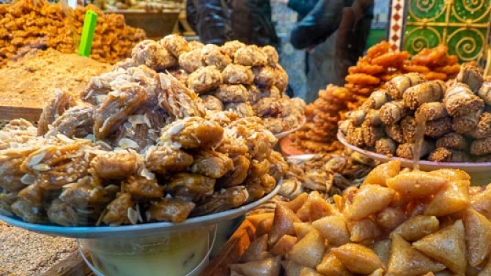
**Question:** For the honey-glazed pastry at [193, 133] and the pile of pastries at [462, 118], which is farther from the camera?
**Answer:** The pile of pastries sits farther back.

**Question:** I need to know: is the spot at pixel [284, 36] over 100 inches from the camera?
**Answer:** no

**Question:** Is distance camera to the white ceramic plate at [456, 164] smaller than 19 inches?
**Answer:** no

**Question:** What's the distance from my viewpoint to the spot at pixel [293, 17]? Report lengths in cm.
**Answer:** Somewhere near 118.4 centimeters.

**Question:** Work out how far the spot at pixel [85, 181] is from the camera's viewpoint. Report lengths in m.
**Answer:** Roughly 0.592 meters from the viewpoint.

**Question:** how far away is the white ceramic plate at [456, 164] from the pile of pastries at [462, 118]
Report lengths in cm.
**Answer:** Around 7.0 centimeters.

